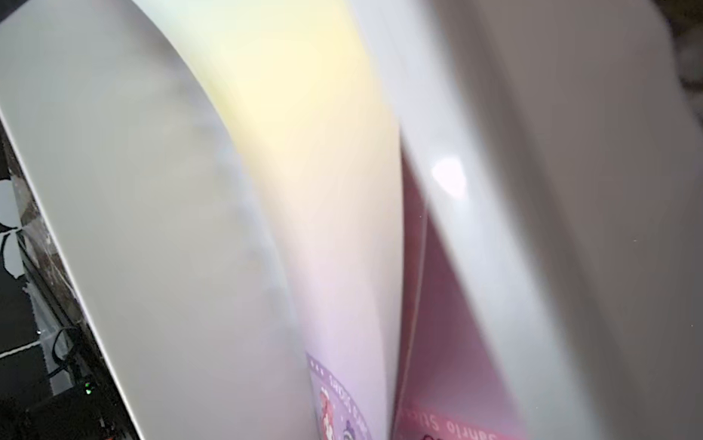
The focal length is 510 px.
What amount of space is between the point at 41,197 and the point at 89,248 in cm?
1.9

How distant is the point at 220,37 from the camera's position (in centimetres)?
13.5

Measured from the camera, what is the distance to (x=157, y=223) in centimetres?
15.6

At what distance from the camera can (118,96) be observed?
15.0cm

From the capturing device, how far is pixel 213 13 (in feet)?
0.428

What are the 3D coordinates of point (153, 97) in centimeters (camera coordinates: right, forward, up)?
(-6.3, 15.4, 3.6)

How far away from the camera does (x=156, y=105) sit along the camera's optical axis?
0.155 m

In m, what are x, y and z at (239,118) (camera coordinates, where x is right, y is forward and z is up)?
(-0.035, 0.151, 0.029)

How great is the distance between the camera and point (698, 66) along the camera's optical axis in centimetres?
9.0

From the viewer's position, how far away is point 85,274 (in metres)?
0.149

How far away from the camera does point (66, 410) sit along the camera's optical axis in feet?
1.552

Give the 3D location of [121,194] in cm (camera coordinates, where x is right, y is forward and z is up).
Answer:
(-7.1, 15.1, 0.8)

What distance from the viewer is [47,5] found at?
0.136 m

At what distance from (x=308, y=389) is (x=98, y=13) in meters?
0.127

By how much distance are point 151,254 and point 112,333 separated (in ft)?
0.079
